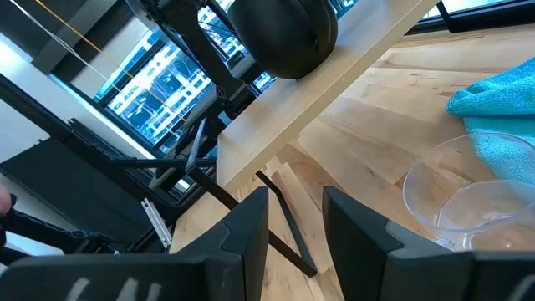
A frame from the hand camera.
Gripper needs to face the turquoise cloth at x=493, y=104. What's the shift across and up/down? [cm] Just the number. Positive means right and down.
=> 20.0, -0.7
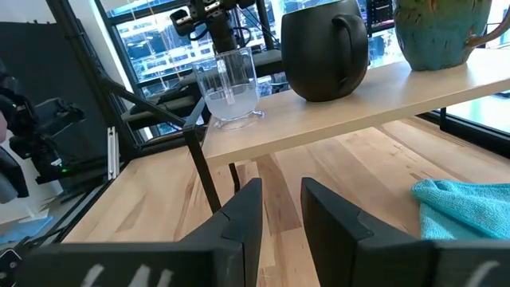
Gripper needs to face the dark green handled mug at x=440, y=25. What's the shift across and up/down? [cm] Just the number. Count right and down as positive.
=> 19.6, -8.0
